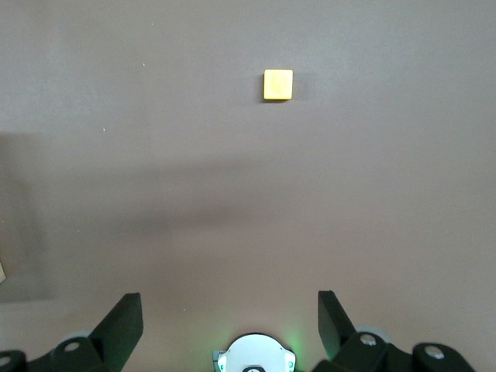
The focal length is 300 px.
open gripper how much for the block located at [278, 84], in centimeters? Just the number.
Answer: 5.2
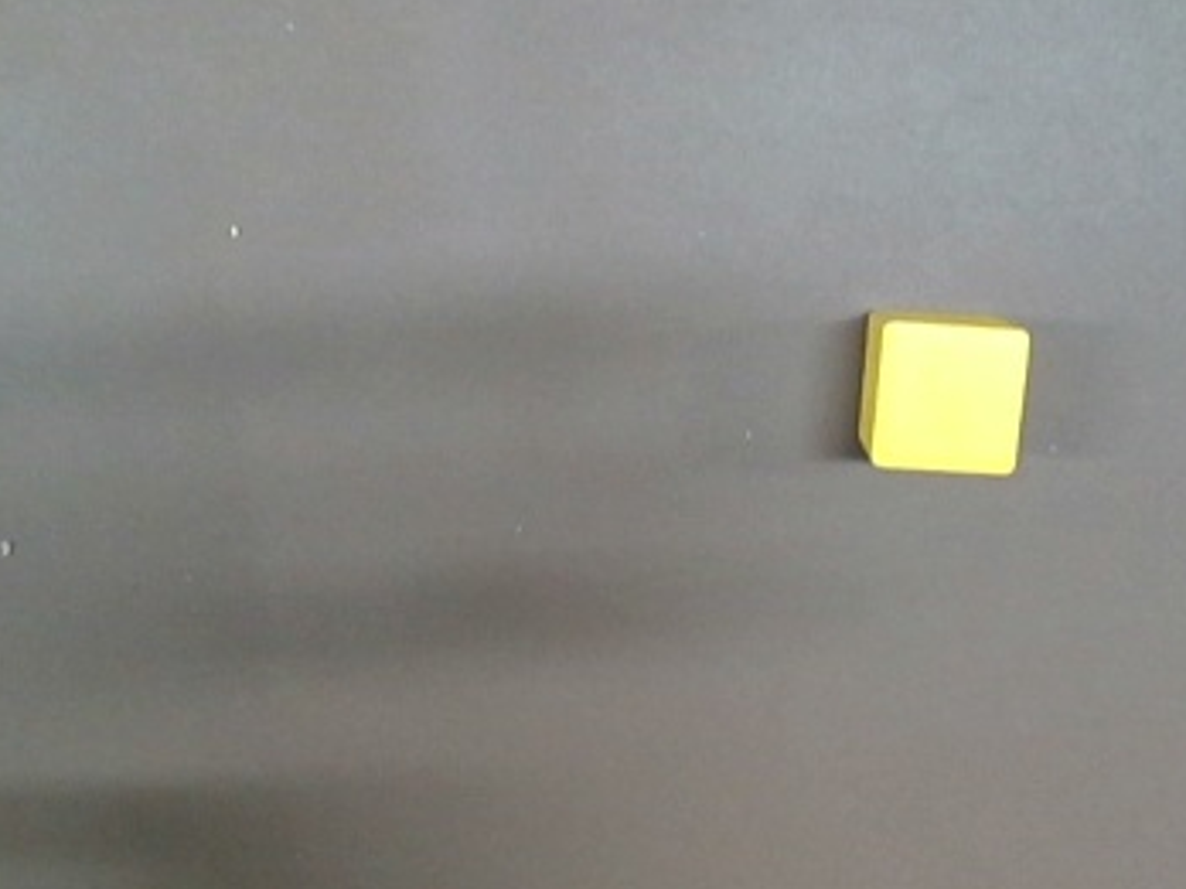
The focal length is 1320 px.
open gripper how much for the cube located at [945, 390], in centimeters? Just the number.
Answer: 5.6
